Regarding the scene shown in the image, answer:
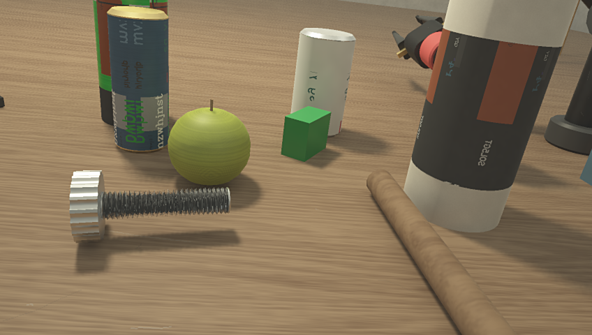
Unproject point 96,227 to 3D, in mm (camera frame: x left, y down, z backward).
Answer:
(127, 38, -279)

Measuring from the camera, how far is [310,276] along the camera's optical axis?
0.957 feet

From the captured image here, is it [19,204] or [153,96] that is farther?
[153,96]

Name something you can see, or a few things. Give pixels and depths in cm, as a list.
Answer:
- can (139, 77): 40.1 cm
- bolt (105, 205): 29.1 cm
- block (305, 133): 45.2 cm

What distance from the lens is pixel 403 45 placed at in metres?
0.797

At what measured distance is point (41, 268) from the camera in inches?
10.58

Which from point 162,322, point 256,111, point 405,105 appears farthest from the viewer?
point 405,105

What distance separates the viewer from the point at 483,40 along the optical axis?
31.3 cm

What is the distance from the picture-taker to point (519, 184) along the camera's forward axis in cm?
47.5

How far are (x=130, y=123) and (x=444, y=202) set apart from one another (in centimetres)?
29.5

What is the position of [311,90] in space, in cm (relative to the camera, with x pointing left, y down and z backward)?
(-1.7, -9.0, -50.9)

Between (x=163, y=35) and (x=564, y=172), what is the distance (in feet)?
1.569

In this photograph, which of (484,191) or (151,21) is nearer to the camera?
(484,191)

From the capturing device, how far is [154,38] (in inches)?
15.50

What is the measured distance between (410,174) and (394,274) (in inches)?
4.66

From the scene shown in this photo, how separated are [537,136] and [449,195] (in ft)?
1.241

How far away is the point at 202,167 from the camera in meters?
0.358

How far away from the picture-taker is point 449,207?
36.3cm
